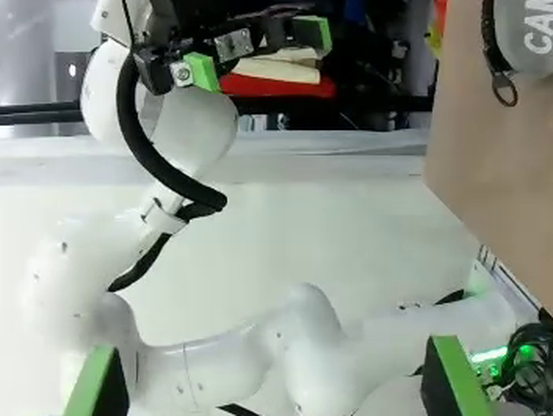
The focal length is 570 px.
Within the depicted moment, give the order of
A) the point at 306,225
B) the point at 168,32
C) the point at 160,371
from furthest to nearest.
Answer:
the point at 306,225 > the point at 160,371 > the point at 168,32

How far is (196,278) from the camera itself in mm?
1827

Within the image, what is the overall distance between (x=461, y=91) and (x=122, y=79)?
502mm

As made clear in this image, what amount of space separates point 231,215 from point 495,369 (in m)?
1.072

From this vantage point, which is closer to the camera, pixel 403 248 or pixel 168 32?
pixel 168 32

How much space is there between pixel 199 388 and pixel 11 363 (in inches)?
53.97

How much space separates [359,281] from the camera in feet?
6.442

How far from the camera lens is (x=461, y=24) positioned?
2.534 ft

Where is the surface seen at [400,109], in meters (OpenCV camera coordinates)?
(0.520, -0.412, 2.332)

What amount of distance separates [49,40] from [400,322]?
189.13 inches

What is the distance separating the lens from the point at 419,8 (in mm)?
2721

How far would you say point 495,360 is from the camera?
33.24 inches

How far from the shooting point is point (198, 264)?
181.1 cm

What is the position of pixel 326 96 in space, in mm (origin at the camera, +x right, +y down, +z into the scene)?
(181, -399, 2023)

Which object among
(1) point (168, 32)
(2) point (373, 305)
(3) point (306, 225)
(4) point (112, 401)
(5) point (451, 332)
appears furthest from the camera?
(2) point (373, 305)

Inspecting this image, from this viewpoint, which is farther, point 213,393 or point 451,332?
point 451,332

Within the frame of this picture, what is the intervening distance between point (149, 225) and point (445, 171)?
46.0 centimetres

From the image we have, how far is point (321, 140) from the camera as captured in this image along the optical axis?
2.173 metres

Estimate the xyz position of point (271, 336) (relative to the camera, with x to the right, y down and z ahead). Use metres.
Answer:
(-0.006, 0.186, 0.815)

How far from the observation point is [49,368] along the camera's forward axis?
6.114ft

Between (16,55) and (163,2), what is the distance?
3.945 m

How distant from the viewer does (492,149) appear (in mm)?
724

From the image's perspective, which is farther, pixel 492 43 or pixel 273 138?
pixel 273 138
